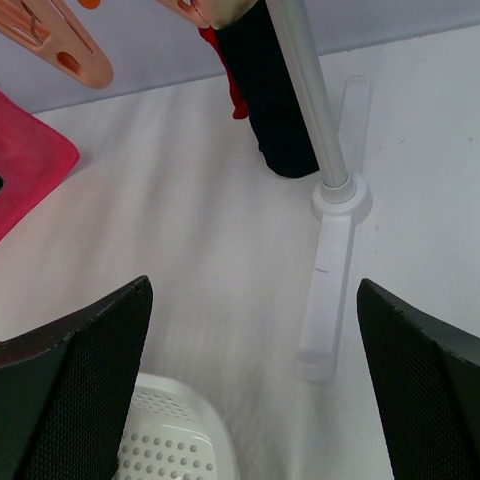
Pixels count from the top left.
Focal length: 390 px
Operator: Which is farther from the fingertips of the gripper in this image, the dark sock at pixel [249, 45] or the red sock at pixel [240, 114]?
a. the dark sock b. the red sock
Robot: b
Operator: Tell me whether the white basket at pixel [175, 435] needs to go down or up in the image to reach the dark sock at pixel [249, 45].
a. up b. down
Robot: a
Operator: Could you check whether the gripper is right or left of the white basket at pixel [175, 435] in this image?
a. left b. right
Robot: b
